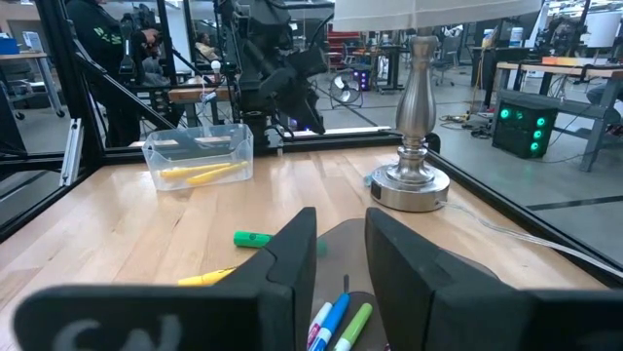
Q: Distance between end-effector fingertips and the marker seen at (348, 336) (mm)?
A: Around 202 mm
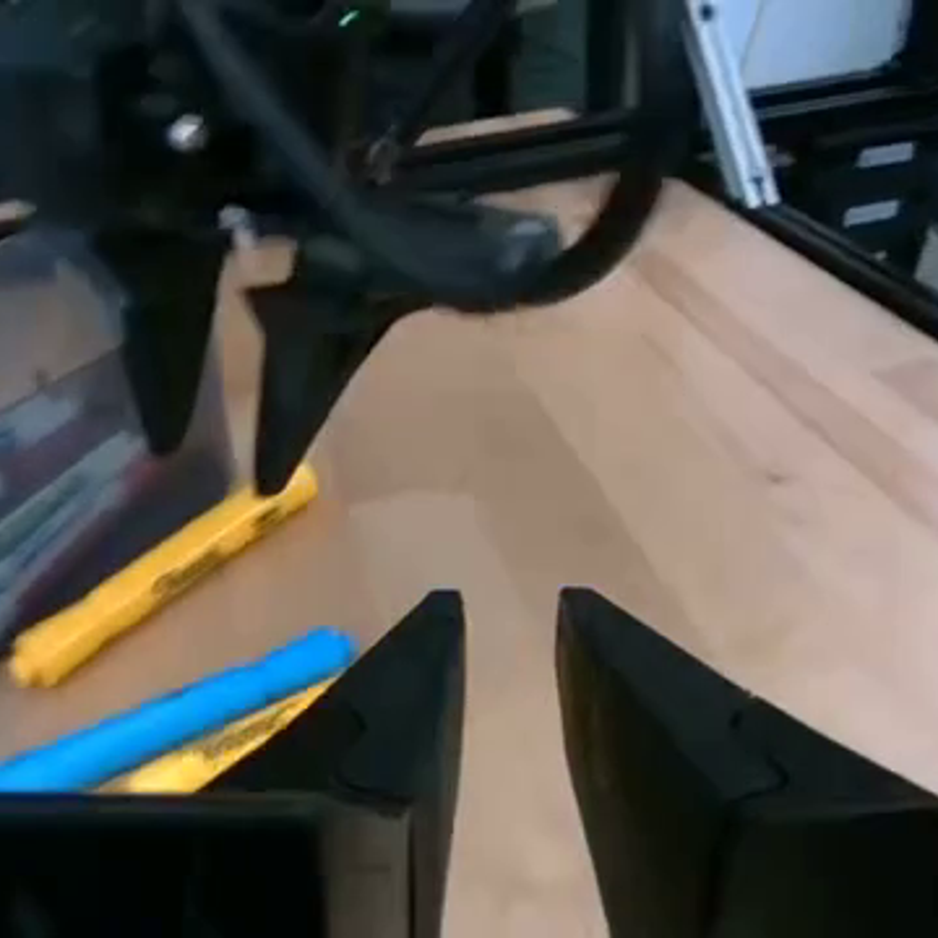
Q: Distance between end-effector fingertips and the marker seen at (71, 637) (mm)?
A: Around 201 mm
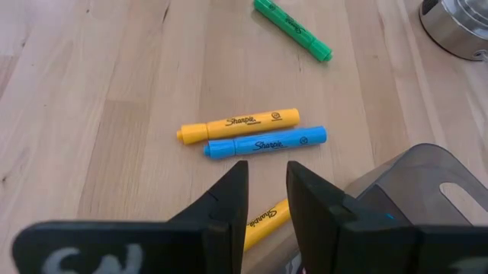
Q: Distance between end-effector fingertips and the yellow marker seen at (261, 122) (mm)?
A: Around 135 mm
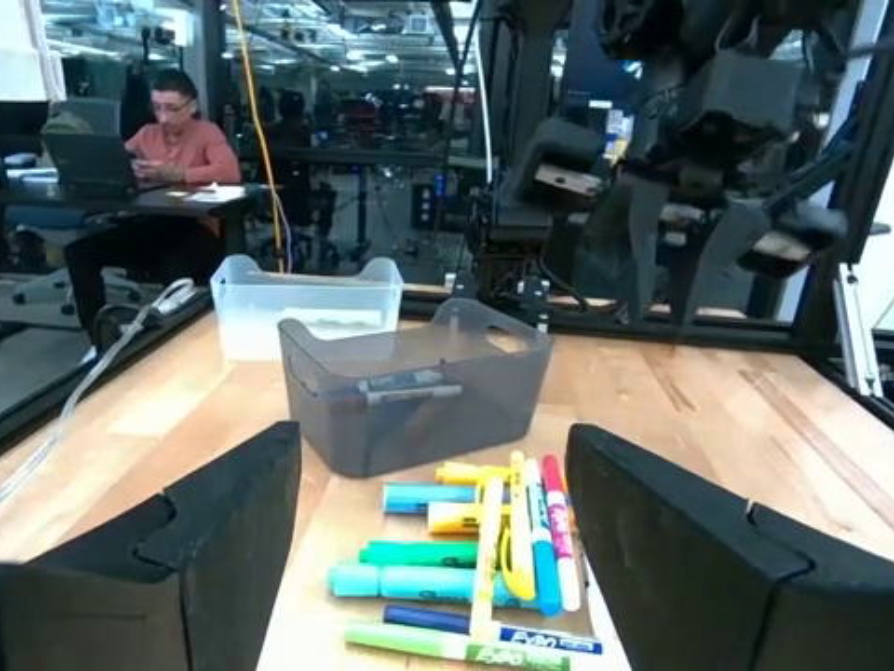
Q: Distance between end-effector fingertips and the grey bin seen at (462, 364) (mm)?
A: Around 321 mm
